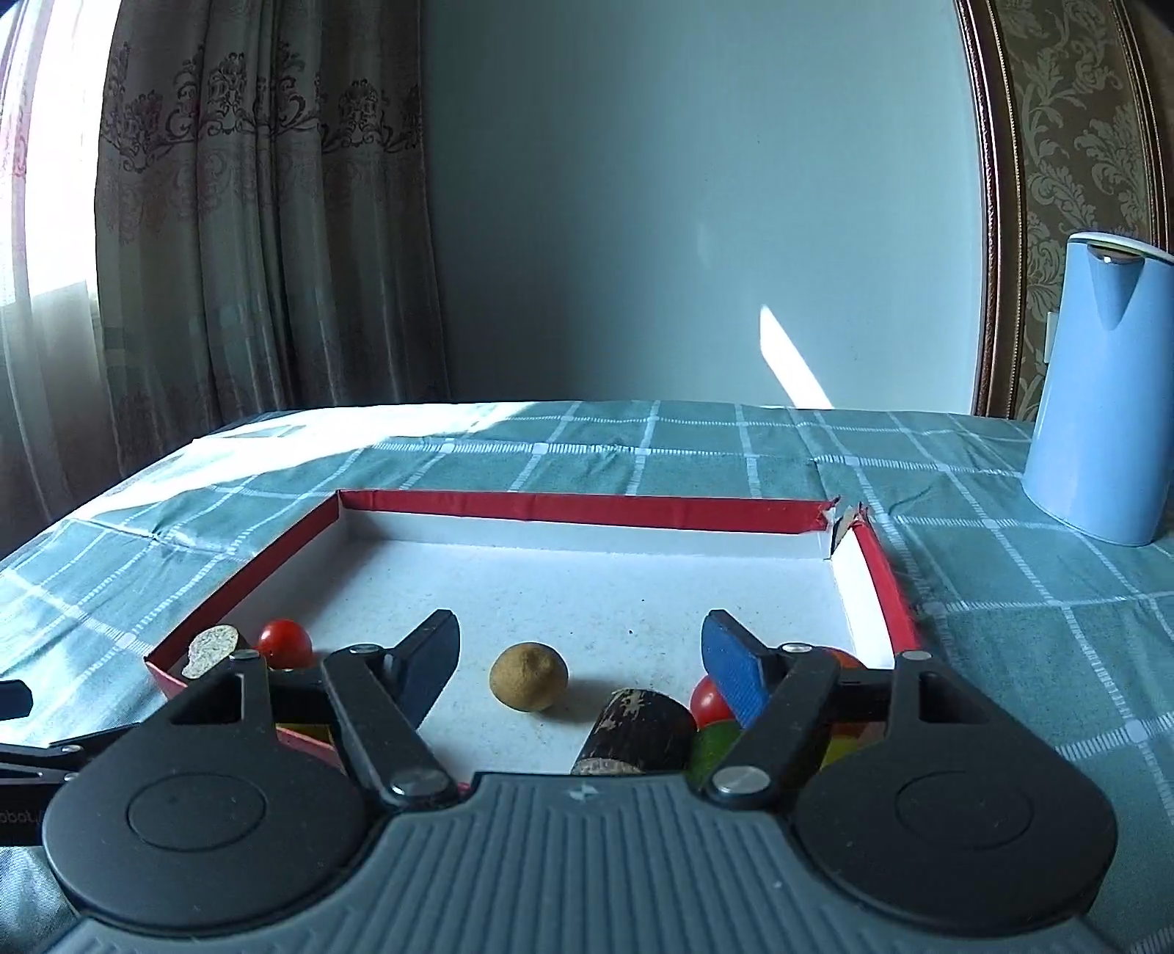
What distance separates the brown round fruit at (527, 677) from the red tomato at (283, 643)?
114 millimetres
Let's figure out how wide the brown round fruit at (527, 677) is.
30 millimetres
